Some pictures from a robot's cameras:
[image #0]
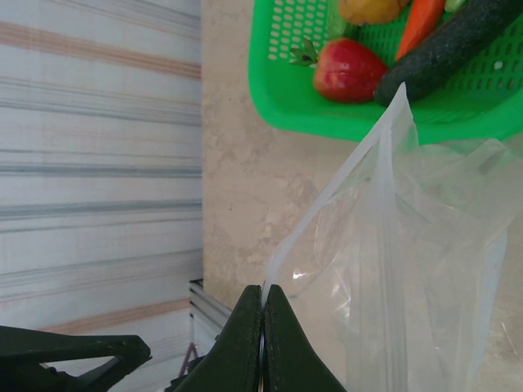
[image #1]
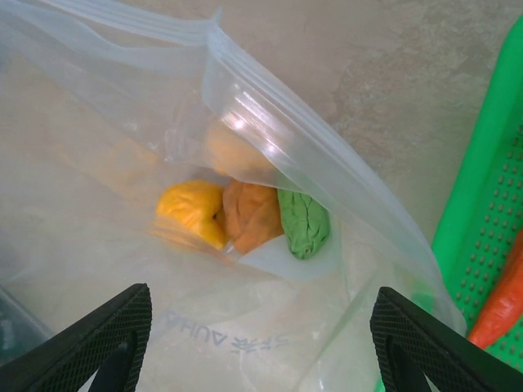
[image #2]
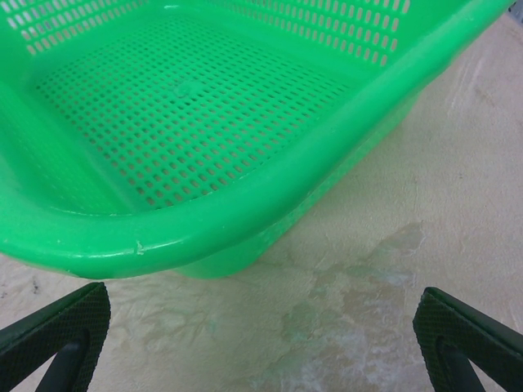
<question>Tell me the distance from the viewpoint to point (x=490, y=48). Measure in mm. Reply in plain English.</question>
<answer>It's 274 mm away.</answer>
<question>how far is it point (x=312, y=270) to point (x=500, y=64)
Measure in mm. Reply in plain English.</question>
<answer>Looks like 239 mm.</answer>
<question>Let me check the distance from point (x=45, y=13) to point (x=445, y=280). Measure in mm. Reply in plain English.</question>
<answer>Close to 388 mm.</answer>
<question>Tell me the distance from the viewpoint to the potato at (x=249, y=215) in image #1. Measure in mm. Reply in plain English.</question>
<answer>Estimated at 277 mm.</answer>
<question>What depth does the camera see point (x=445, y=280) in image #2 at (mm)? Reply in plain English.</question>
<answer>About 154 mm from the camera.</answer>
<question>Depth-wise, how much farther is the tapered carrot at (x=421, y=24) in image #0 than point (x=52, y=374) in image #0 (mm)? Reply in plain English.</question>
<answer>Depth difference is 99 mm.</answer>
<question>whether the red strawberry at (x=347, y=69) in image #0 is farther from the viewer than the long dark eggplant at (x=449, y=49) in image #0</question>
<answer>yes</answer>
